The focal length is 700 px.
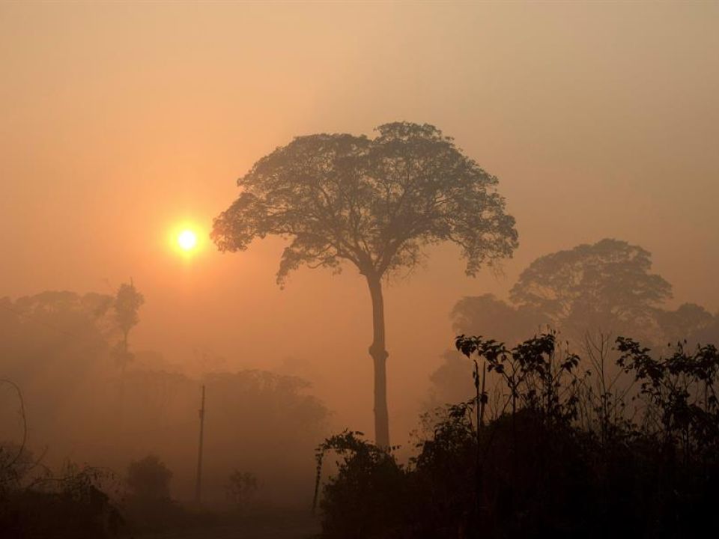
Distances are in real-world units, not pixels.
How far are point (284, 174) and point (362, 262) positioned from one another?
18.2ft

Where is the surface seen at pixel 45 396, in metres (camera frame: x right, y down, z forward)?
(-31.68, 12.80, 70.62)

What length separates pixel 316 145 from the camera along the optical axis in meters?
33.0

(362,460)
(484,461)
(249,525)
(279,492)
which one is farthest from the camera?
(279,492)

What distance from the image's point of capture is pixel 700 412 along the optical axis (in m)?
11.4

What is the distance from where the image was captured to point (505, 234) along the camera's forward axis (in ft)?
109

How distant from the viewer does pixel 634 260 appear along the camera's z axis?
55.5 meters

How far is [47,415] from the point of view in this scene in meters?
68.2

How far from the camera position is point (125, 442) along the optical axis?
61.9 m

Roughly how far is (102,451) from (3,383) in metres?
18.6

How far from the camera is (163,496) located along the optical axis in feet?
112

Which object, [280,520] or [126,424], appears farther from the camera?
[126,424]

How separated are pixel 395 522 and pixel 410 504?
49 cm

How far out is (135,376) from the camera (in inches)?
2982

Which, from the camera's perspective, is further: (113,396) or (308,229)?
(113,396)

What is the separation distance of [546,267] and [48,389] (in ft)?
166

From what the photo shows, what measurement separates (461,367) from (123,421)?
3461 cm

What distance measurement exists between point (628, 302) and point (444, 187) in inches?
1136

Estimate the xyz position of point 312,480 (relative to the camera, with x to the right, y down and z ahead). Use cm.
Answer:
(-362, 1631, 5419)

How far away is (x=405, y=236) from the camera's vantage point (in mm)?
33094

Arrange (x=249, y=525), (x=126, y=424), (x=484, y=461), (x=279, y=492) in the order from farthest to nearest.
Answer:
1. (x=126, y=424)
2. (x=279, y=492)
3. (x=249, y=525)
4. (x=484, y=461)

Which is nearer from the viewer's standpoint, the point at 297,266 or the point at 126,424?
the point at 297,266

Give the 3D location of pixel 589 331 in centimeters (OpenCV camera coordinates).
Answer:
(1779, 477, 5409)
